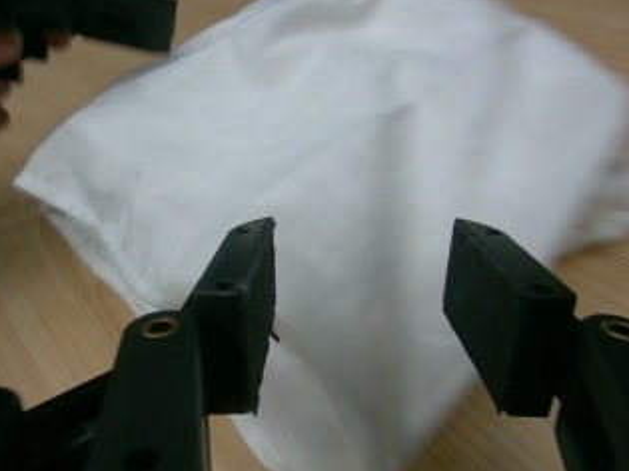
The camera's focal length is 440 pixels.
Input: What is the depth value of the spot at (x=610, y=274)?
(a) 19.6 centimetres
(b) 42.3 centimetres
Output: a
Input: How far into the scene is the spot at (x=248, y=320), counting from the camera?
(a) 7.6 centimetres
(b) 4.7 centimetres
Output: a
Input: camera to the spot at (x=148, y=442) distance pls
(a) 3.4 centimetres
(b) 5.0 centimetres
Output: b
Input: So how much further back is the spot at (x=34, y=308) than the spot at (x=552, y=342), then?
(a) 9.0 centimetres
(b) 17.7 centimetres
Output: b
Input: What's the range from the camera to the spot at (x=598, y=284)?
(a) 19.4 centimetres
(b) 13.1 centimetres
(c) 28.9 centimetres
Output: a
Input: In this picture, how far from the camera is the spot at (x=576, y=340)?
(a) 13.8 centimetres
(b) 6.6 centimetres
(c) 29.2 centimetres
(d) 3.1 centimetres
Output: b
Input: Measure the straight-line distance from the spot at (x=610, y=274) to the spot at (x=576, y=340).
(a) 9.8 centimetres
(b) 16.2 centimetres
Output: b
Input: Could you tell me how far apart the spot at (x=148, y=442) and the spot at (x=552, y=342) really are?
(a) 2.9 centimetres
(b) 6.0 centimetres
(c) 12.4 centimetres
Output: b
